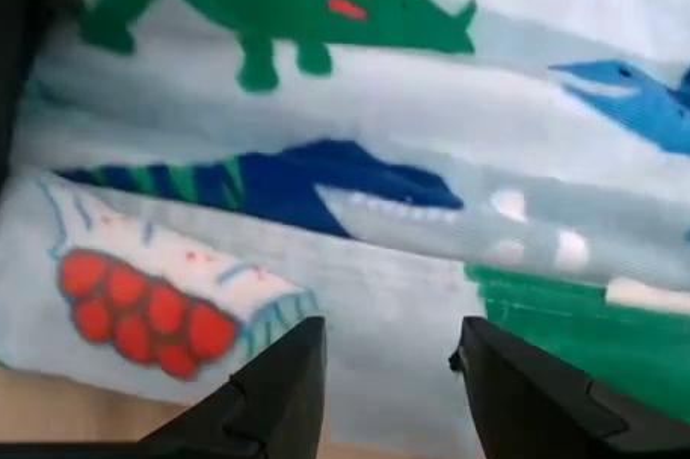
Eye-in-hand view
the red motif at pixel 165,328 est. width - 0.024m
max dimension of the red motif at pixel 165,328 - 0.051m
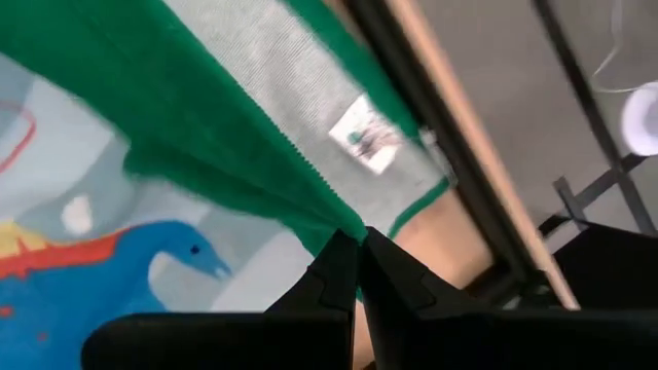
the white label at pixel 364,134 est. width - 0.045m
